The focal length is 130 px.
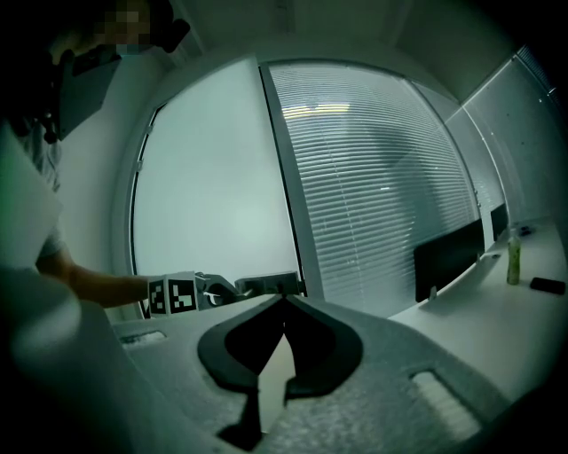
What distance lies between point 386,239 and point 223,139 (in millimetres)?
810

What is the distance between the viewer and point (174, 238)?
0.477 metres

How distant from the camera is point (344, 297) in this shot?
42.1 centimetres

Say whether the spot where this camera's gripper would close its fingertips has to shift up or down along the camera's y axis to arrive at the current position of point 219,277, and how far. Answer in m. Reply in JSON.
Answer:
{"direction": "down", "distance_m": 0.062}

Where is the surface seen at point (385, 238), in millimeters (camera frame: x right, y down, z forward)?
(385, 47, 438)

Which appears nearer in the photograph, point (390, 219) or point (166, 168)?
point (390, 219)

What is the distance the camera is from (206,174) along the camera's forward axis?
49.9 centimetres

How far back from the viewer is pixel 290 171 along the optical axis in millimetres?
477

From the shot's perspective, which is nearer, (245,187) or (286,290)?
(286,290)

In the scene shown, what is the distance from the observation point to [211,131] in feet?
1.720

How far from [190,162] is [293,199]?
0.514 meters

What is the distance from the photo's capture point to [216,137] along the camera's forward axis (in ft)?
1.699

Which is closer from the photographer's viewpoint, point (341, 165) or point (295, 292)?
point (295, 292)

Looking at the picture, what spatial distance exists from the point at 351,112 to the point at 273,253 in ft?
2.542

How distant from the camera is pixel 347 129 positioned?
19.74 inches

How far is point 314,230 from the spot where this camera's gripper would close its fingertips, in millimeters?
370

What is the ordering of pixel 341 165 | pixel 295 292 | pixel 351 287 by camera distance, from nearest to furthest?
1. pixel 295 292
2. pixel 351 287
3. pixel 341 165

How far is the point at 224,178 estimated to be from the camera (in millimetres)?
491

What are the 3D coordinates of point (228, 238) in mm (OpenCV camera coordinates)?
(-205, 45, 465)

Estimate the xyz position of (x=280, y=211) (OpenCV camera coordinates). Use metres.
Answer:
(-0.014, -0.054, 0.466)

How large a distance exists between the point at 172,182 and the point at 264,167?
45.7 cm

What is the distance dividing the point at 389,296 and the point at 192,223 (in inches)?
32.86

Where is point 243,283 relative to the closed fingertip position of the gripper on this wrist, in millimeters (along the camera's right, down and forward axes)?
(-98, 92, 212)

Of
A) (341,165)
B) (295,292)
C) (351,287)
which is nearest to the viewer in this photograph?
(295,292)

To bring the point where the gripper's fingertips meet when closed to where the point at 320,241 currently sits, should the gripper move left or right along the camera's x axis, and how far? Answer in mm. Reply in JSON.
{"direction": "right", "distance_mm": 132}

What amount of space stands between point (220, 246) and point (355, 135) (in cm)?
74.7

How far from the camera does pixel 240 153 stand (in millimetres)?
500
